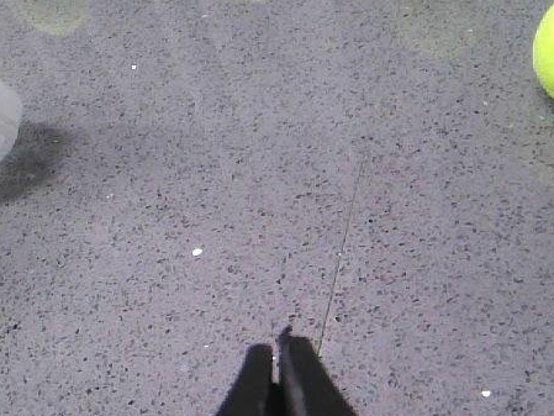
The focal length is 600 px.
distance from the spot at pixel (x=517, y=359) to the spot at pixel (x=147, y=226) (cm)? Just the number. 20.7
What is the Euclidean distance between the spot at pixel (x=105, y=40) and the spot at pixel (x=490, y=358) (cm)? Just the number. 40.8
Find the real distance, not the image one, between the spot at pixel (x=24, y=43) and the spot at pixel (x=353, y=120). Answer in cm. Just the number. 33.6
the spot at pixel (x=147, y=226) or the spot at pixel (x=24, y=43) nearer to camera spot at pixel (x=147, y=226)
